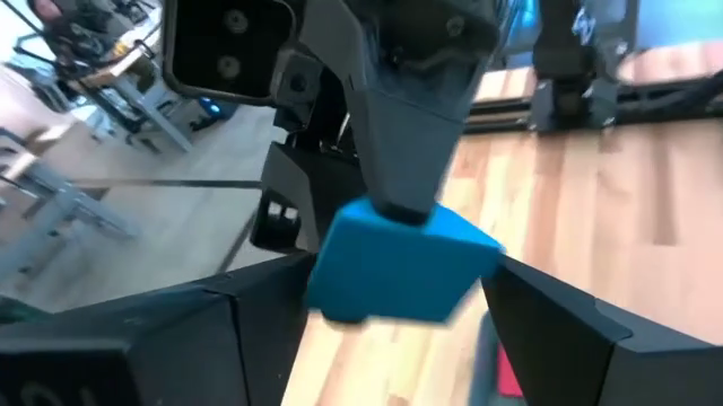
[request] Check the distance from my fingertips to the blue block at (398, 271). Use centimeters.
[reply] 2.5 centimeters
